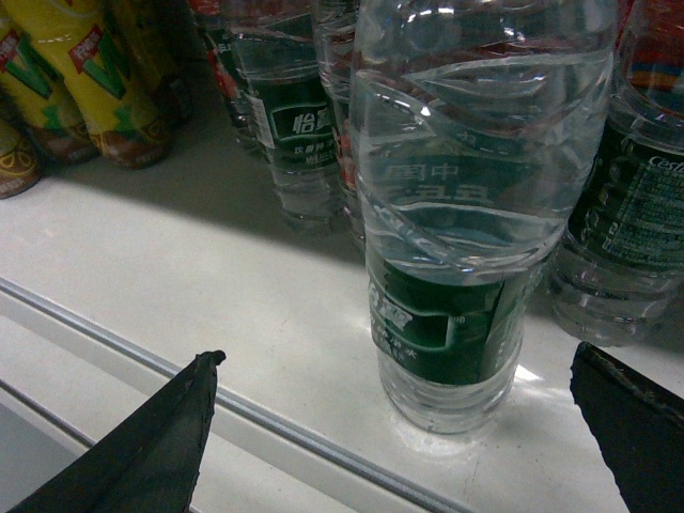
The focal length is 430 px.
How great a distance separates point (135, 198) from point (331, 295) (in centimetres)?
22.1

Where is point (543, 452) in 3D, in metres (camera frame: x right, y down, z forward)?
(0.088, 0.086, 0.194)

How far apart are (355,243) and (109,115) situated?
24.8 centimetres

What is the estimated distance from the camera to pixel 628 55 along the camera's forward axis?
0.151 meters

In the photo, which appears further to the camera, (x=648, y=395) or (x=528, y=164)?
(x=528, y=164)

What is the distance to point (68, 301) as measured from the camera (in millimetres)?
298

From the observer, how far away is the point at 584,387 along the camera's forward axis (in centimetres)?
9.4

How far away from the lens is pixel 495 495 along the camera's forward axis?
18.5 cm

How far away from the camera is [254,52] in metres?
0.225

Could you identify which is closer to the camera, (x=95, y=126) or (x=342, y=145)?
(x=342, y=145)

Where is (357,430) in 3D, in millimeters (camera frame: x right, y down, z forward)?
(4, 81, 211)

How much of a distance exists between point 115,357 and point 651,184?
29.3 centimetres

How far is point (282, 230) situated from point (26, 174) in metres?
0.271

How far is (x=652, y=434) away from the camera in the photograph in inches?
2.95

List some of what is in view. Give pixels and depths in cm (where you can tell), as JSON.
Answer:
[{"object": "white shelf", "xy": [213, 277], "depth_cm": 29.8}, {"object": "green label", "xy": [439, 322], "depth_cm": 12.0}, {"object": "water bottle", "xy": [470, 213]}]

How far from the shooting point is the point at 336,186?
28.1 cm

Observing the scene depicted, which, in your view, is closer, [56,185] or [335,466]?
[335,466]

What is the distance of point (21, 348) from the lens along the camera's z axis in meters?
0.284
